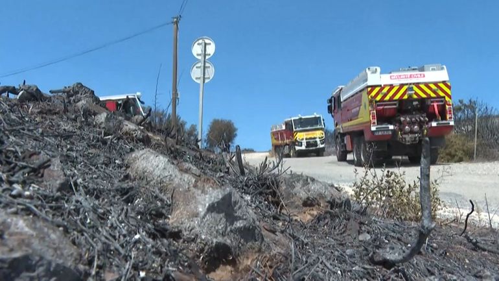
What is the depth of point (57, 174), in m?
2.445
